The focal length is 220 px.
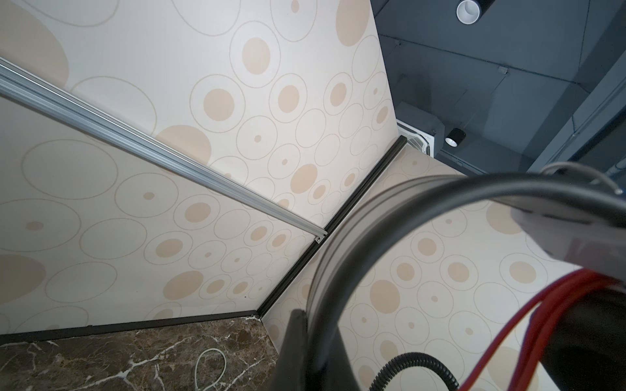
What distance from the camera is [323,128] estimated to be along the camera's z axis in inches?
24.93

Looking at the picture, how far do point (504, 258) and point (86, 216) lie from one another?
1053 mm

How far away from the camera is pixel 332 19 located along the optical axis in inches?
18.53

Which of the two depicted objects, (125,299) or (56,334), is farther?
(125,299)

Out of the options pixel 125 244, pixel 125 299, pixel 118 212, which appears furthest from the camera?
pixel 125 299

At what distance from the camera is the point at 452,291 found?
707 mm

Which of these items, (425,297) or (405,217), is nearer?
(405,217)

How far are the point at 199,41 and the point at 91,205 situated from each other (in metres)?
0.331

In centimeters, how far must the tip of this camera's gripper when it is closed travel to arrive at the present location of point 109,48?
42.0

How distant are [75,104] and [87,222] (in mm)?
219

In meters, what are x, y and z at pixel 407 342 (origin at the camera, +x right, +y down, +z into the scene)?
(0.318, 0.453, 0.720)

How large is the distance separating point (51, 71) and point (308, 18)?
1.343ft

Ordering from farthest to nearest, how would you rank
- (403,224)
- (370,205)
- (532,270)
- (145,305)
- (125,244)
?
(532,270) → (145,305) → (125,244) → (370,205) → (403,224)

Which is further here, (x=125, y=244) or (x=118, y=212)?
(x=125, y=244)

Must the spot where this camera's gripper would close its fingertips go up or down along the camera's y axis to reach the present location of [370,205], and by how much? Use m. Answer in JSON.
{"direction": "up", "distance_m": 0.047}

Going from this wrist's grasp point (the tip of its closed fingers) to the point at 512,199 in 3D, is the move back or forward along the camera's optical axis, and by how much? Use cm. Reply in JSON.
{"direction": "back", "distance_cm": 2.2}

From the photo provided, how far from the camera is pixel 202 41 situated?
14.11 inches

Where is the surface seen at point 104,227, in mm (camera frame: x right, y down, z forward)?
(-401, 59, 425)

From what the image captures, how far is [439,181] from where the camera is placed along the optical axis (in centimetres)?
7.1

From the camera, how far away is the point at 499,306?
645mm

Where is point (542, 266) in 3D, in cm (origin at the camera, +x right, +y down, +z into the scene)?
(67.1, 19.0, 63.1)

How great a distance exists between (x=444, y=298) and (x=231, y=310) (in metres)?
0.766

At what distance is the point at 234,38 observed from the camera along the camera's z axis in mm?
383

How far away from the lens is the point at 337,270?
0.223 feet

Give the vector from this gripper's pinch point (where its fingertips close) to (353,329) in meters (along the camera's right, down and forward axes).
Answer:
(0.161, 0.410, 0.710)

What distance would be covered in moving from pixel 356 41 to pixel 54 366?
2.914 ft

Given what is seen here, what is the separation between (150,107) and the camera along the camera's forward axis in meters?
0.363
